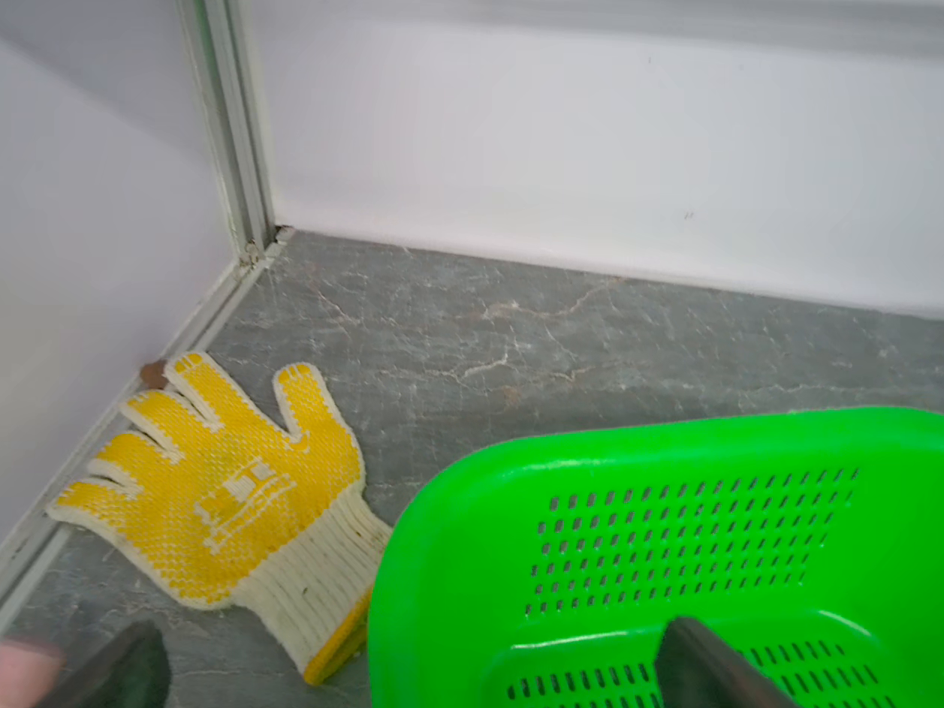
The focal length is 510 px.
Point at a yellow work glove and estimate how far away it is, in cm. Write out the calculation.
Position in the image: (221, 497)
Edges: (186, 605), (328, 391)
Size in the image = √((328 − 186)² + (605 − 391)²) = 257 px
Real size ≈ 13.8 cm
Depth = focal length × real size ÷ size in the image = 510 × 13.8 ÷ 257 = 27.4 cm
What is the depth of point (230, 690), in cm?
21.8
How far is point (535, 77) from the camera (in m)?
0.411
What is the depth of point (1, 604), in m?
0.267
